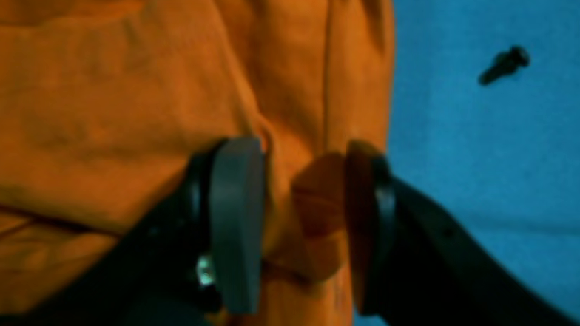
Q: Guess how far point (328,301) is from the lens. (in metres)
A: 0.131 m.
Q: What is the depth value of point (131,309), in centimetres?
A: 6.3 cm.
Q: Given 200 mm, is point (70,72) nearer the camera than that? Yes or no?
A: Yes.
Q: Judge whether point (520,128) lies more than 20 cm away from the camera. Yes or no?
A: No.
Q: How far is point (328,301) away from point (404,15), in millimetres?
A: 109 mm.
